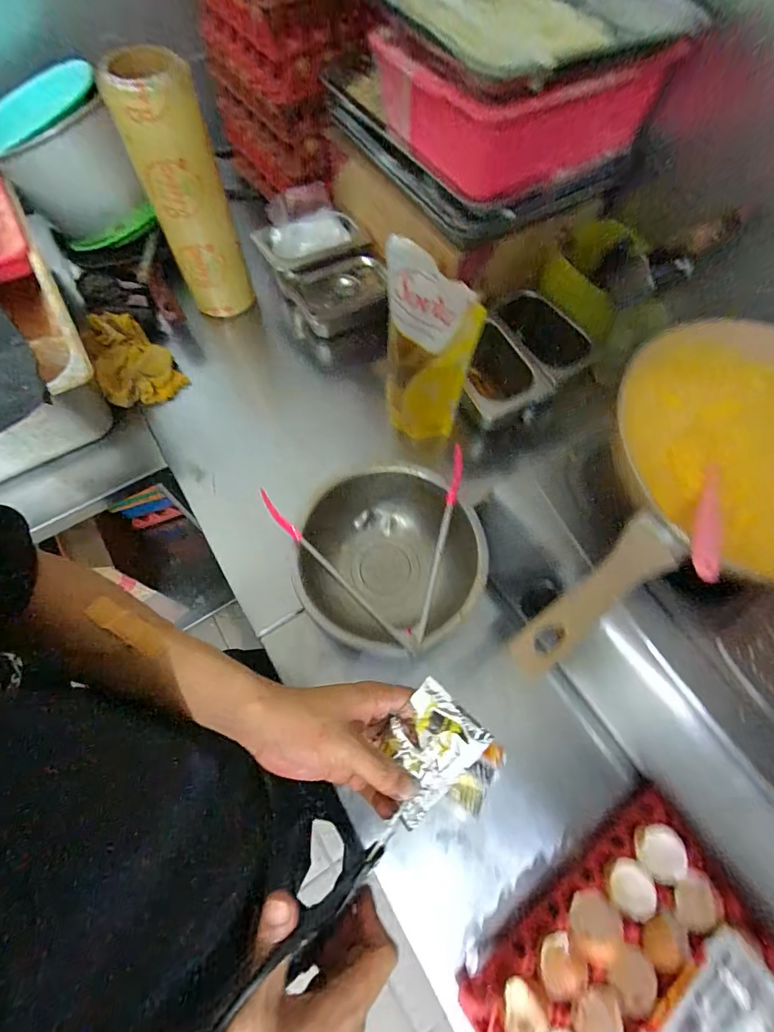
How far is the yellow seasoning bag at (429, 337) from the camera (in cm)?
56.8
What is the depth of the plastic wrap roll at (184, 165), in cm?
63.6
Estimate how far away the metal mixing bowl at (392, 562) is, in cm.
55.4
